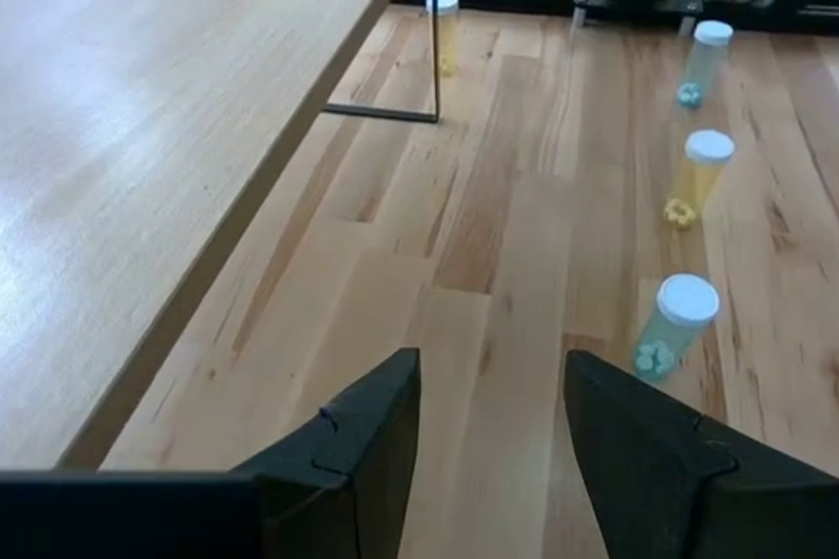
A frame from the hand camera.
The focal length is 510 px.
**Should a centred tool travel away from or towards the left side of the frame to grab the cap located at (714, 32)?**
Away from.

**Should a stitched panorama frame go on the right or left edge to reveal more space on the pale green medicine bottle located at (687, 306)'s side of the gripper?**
Right.

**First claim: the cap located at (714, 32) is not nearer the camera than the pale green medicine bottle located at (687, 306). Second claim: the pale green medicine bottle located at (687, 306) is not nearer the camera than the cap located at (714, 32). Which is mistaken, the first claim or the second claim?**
The second claim.

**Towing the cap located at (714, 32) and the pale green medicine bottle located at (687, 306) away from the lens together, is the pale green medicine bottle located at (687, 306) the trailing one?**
Yes.

